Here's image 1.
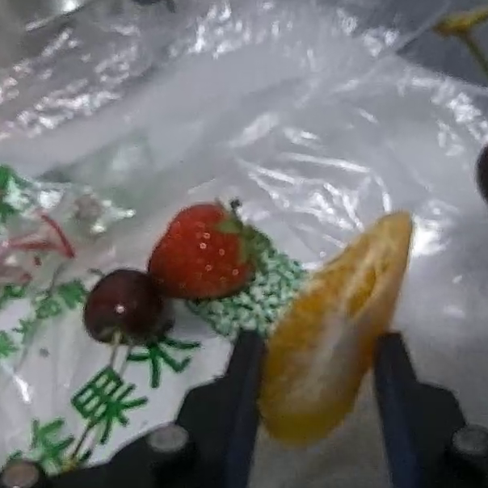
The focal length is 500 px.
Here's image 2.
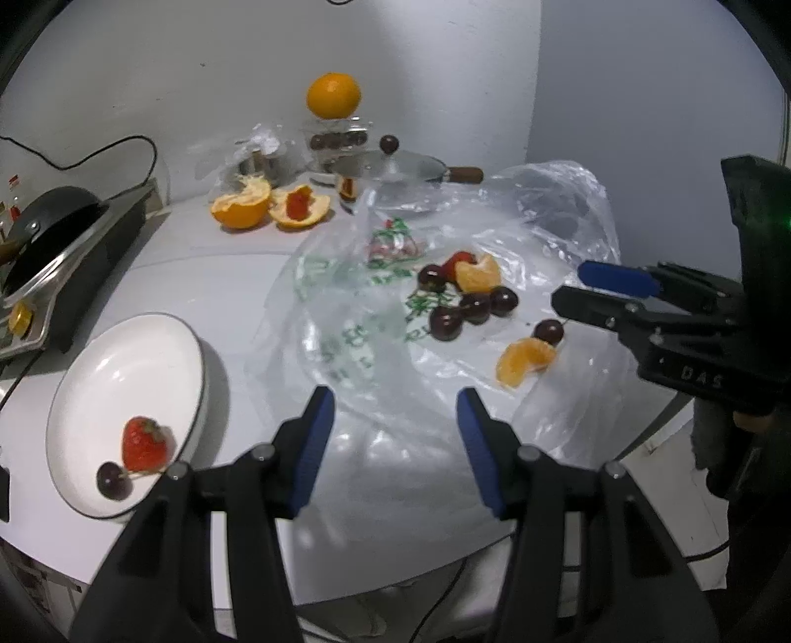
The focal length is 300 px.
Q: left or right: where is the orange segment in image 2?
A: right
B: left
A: A
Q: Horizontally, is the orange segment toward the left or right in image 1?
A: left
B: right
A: B
